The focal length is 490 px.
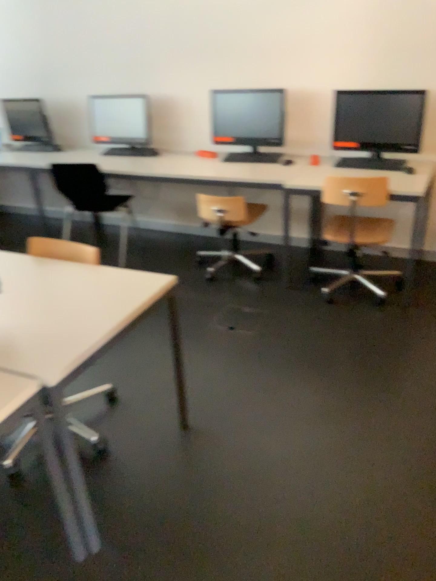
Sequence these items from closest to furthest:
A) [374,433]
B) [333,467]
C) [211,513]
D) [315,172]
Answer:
1. [211,513]
2. [333,467]
3. [374,433]
4. [315,172]

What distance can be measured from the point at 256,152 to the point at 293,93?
19.5 inches

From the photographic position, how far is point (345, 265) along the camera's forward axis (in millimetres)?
3660

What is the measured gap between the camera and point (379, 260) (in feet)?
12.1

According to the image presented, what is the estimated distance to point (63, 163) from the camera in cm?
360

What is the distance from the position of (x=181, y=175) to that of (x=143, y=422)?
6.04 ft

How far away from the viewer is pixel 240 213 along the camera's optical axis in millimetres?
3457

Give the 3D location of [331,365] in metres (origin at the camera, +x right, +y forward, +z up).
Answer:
(0.60, 2.56, -0.42)

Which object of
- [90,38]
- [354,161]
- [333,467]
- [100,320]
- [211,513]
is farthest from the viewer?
[90,38]

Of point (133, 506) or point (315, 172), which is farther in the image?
point (315, 172)

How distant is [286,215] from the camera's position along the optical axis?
398 centimetres

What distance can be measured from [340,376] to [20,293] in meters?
1.56

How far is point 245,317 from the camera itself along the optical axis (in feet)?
10.0

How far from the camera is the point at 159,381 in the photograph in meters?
2.50

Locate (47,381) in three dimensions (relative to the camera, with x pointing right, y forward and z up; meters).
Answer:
(-0.47, 1.35, -0.27)

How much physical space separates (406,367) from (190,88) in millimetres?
2735

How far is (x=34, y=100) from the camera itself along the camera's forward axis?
4.48 m

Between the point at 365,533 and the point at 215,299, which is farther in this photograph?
the point at 215,299

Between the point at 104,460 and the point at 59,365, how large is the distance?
80 cm

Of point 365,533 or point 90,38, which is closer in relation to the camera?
point 365,533

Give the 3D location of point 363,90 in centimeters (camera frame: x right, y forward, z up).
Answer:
(98, 330, 130)

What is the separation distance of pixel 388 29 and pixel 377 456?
268 centimetres

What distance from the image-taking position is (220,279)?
141 inches
